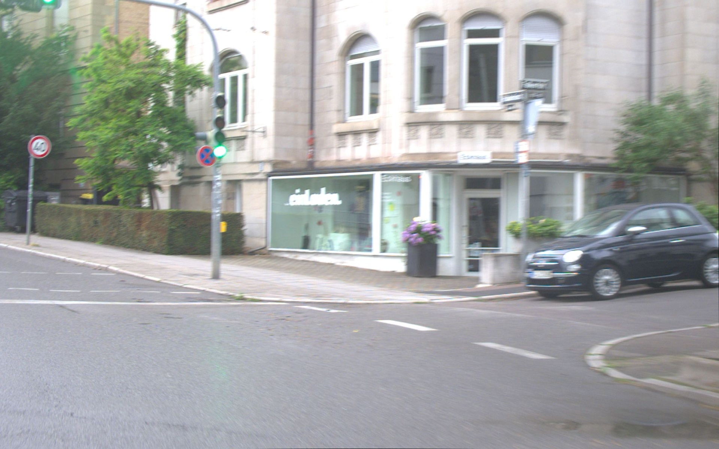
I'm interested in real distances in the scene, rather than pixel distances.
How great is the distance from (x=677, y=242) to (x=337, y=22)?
568 inches

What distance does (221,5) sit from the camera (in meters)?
35.9

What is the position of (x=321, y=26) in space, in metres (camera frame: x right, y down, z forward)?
(-0.93, -4.96, 33.07)

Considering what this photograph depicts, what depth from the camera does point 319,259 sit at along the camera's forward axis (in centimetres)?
3079

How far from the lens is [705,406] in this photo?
33.7 feet

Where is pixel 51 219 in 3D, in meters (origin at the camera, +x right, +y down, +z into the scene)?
(-9.46, -0.02, 39.71)

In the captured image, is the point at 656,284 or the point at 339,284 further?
the point at 339,284

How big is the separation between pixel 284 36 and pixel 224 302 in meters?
12.3

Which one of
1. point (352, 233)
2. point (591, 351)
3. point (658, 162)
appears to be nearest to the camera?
point (591, 351)

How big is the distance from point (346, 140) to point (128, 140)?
21.4 ft

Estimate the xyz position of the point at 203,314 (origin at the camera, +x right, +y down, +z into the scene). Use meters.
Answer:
(-2.26, 1.38, 18.88)

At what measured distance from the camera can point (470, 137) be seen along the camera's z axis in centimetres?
2799

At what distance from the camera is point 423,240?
26.7 meters

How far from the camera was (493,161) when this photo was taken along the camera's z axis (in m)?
27.1

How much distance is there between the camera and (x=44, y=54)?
1921 inches

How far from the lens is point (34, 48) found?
4557 centimetres

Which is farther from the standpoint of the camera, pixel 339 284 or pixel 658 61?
pixel 658 61

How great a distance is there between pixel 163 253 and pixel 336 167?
4929mm

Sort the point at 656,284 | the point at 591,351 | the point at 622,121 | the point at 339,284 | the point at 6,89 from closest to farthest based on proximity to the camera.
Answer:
the point at 591,351 → the point at 656,284 → the point at 339,284 → the point at 622,121 → the point at 6,89

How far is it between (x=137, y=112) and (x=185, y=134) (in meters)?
2.36

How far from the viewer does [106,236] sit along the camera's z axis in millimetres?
35860

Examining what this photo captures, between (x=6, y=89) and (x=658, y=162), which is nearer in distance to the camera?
(x=658, y=162)

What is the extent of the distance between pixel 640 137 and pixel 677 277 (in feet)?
23.6
